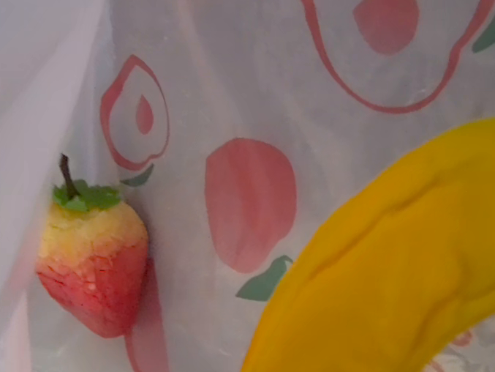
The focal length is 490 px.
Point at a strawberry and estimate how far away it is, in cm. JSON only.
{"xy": [93, 249], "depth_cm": 20.9}
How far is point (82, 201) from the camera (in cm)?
21.5
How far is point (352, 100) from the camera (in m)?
0.151
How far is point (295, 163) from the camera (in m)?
0.169
